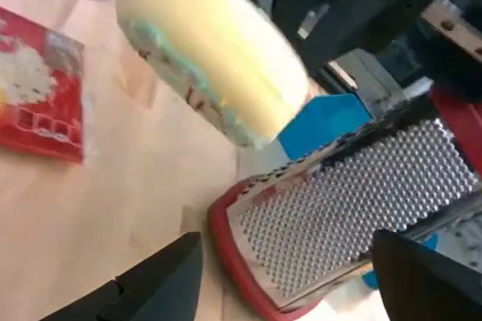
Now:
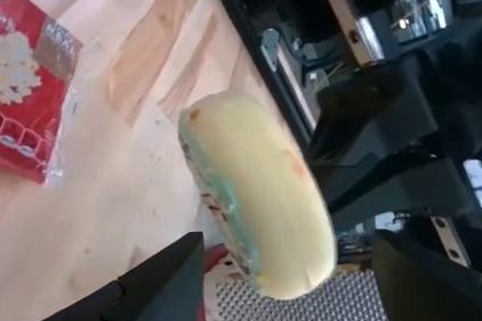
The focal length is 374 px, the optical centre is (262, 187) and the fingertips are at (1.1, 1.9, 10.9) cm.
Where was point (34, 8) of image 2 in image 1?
[35, 25]
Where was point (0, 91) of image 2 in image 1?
[26, 94]
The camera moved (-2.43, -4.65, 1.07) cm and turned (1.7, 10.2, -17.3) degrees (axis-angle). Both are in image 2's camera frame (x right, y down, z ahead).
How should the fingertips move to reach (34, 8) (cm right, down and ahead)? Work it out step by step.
Same point in image 1: (35, 25)
Lens distortion: small
Without the rotation = (35, 25) rotated by (-1.7, -10.2, 17.3) degrees = (5, -58)
Shift in y = -58 - 8 = -66 px
Pixels from centre = -58 - 187 = -245 px
Depth = (focal length * move down - pixels from centre * move ahead) / shift = (374 * (-4.65) - (-245) * 1.07) / (-66) = (-1739.1 - (-262.15)) / (-66) = -1476.95 / (-66) = 22.4 cm
Right of the camera ≈ -13.9 cm
Down from the camera ≈ -10.9 cm
Offset = (right, down, depth) - fingertips = (-13.9, -10.9, 22.4) - (1.1, 1.9, 10.9) = (-15.0, -12.8, 11.5) cm
Between the fingers? no
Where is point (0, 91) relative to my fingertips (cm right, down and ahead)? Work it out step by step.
Same point in image 1: (26, 94)
Lens distortion: small
Without the rotation = (26, 94) rotated by (-1.7, -10.2, 17.3) degrees = (-31, 9)
Shift in y = 9 - 91 = -82 px
Pixels from centre = 9 - 187 = -178 px
Depth = (focal length * move down - pixels from centre * move ahead) / shift = (374 * (-4.65) - (-178) * 1.07) / (-82) = (-1739.1 - (-190.46)) / (-82) = -1548.64 / (-82) = 18.9 cm
Right of the camera ≈ -13.4 cm
Down from the camera ≈ -4.9 cm
Offset = (right, down, depth) - fingertips = (-13.4, -4.9, 18.9) - (1.1, 1.9, 10.9) = (-14.5, -6.8, 8.0) cm
Between the fingers? no
